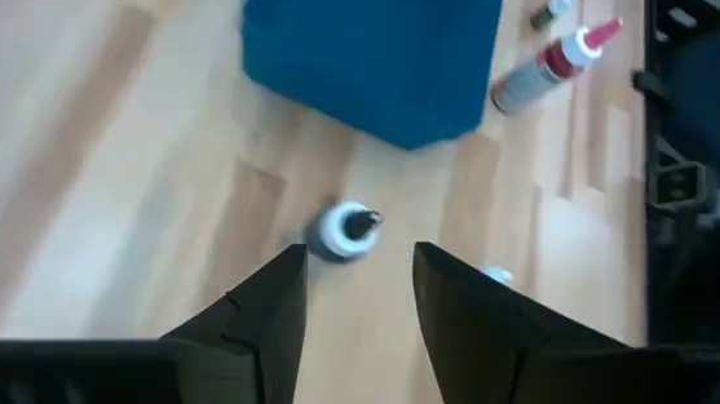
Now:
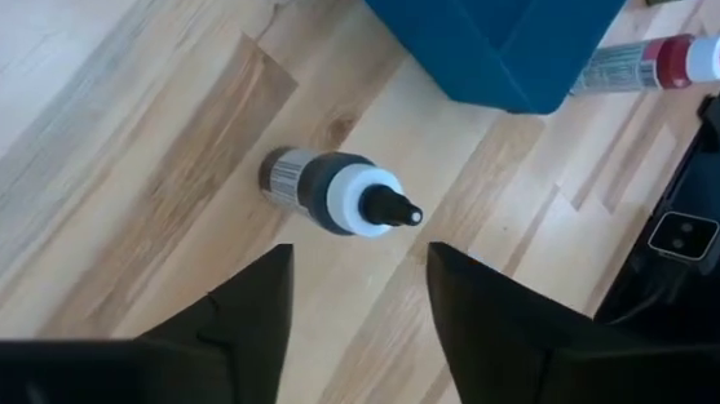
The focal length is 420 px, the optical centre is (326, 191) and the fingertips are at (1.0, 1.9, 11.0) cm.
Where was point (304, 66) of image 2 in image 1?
[287, 166]
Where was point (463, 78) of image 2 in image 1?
[404, 130]
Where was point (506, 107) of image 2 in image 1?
[445, 137]
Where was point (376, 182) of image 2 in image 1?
[353, 213]
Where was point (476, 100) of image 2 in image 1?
[423, 141]
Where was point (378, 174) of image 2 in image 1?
[352, 208]
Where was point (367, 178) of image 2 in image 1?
[346, 212]
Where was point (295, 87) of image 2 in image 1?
[286, 182]
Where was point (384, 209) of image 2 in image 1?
[363, 226]
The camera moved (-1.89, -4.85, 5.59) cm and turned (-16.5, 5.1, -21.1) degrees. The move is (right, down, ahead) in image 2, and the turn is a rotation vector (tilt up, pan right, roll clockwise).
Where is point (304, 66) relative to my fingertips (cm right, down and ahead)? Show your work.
Match in image 1: (287, 166)
Lens distortion: small
Without the rotation = (287, 166) rotated by (16.5, -5.1, 21.1) degrees = (282, 20)
Parallax in y = 20 - 66 = -46 px
Pixels from centre = 20 - 191 = -171 px
Depth = (focal length × move down - pixels from centre × move ahead) / parallax = (420 × (-4.85) - (-171) × 5.59) / (-46) = (-2037 - (-955.89)) / (-46) = -1081.11 / (-46) = 23.5 cm
Right of the camera = (x - centre x) × depth / focal length = (304 - 326) × 23.5 / 420 = -1.2 cm
Down from the camera = (y - centre y) × depth / focal length = (66 - 191) × 23.5 / 420 = -7.0 cm
From the fingertips = (right, down, depth) - fingertips = (-1.2, -7.0, 23.5) - (1.0, 1.9, 11.0) = (-2.2, -8.9, 12.5) cm
Would closing now pinch that exact spot? no
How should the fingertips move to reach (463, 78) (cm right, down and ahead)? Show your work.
Match in image 1: (404, 130)
Lens distortion: small
Without the rotation = (404, 130) rotated by (16.5, -5.1, 21.1) degrees = (412, 31)
Parallax in x = 412 - 463 = -51 px
Pixels from centre = 412 - 326 = 86 px
Depth = (focal length × move right - pixels from centre × move ahead) / parallax = (420 × (-1.89) - 86 × 5.59) / (-51) = (-793.8 - 480.74) / (-51) = -1274.54 / (-51) = 25.0 cm
Right of the camera = (x - centre x) × depth / focal length = (463 - 326) × 25.0 / 420 = 8.2 cm
Down from the camera = (y - centre y) × depth / focal length = (78 - 191) × 25.0 / 420 = -6.7 cm
From the fingertips = (right, down, depth) - fingertips = (8.2, -6.7, 25.0) - (1.0, 1.9, 11.0) = (7.2, -8.6, 14.0) cm
Would closing now pinch that exact spot? no
